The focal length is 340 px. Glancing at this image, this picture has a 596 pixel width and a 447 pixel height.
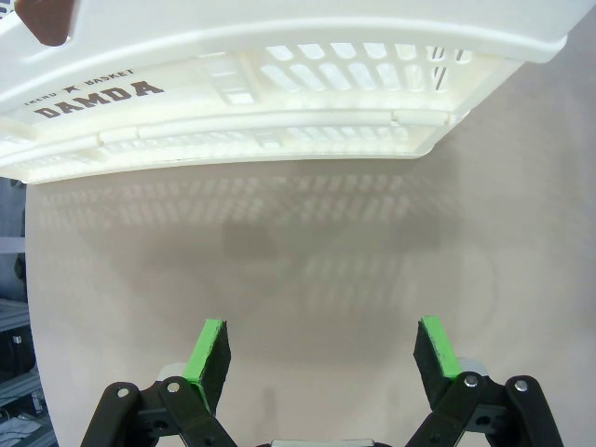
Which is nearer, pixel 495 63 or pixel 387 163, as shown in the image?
pixel 495 63

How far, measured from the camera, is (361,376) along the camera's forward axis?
0.779 ft

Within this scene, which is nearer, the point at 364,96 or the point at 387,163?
the point at 364,96

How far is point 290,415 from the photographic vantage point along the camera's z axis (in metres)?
0.24

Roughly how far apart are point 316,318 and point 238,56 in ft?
0.62

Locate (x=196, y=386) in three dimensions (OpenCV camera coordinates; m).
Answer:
(-0.032, 0.050, 0.097)

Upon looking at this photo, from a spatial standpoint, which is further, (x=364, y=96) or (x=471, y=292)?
(x=471, y=292)

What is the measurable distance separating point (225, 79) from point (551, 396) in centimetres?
35.2

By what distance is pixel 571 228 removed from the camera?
0.22 metres

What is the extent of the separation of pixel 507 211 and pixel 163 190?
0.27m

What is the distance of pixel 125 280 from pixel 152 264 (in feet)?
0.10

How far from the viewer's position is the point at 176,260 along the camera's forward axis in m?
0.25

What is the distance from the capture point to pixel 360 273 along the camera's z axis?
0.24 m

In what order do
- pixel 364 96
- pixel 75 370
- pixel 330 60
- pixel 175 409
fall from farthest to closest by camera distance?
pixel 75 370 → pixel 364 96 → pixel 330 60 → pixel 175 409

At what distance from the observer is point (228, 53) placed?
10.2cm

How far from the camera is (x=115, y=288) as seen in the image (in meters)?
0.26

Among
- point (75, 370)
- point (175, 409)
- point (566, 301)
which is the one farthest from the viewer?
point (75, 370)

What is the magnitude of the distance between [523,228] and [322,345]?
7.27 inches

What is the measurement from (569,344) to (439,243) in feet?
0.56

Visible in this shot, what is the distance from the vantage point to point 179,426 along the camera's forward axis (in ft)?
0.26

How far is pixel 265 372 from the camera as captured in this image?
244 millimetres

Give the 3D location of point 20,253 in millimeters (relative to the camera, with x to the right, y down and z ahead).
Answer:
(-1345, 118, 1252)

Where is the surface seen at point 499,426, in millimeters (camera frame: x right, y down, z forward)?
(63, 61, 78)
